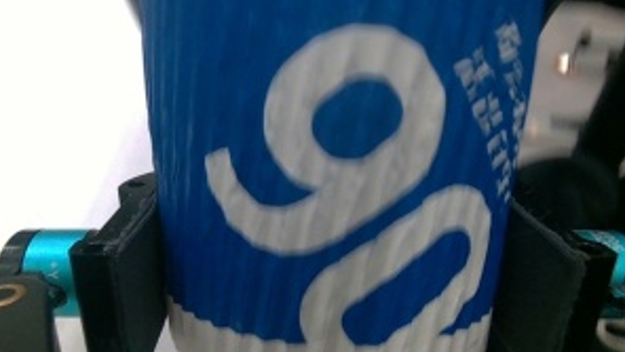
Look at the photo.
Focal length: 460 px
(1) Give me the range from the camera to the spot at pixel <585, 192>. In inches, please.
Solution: Looks like 15 inches.
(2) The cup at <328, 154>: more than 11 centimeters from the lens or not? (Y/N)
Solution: N
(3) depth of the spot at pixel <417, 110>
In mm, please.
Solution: 63 millimeters, roughly.
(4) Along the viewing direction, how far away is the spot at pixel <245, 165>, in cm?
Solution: Around 7 centimeters.
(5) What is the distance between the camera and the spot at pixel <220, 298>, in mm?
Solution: The camera is 72 millimeters from the spot at pixel <220, 298>.
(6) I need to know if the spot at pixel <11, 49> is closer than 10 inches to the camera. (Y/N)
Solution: N
